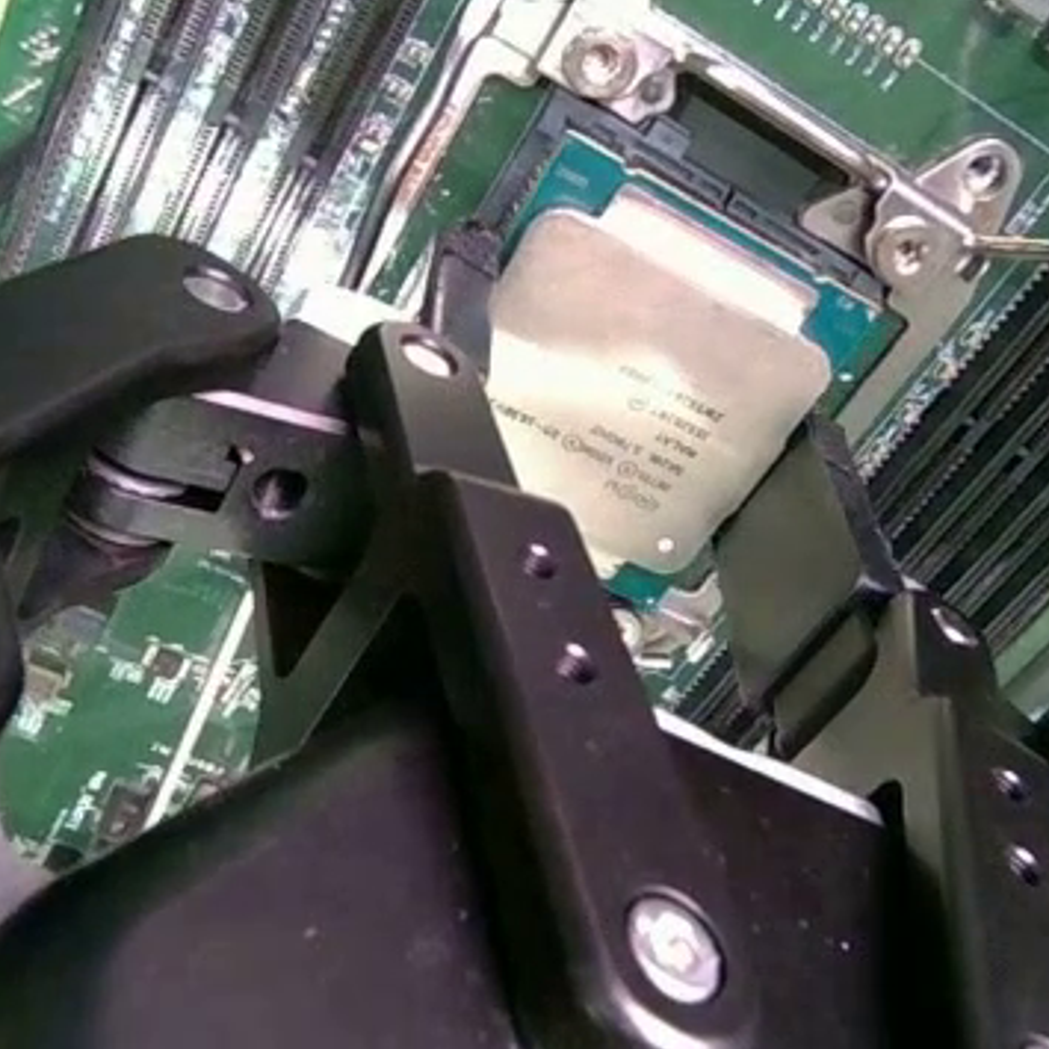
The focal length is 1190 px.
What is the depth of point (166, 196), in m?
0.145
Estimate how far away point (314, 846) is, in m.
0.062
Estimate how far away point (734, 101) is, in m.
0.142
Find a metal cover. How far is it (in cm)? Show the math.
Position in the image: (645, 397)
Edge pixels: (503, 279), (766, 469)
Span in pixels = sqrt((766 - 503)^2 + (469 - 279)^2) = 324 px
Actual span ≈ 4.1 cm
Depth = focal length * actual span / span in pixels = 1190 * 4.1 / 324 = 15.1 cm
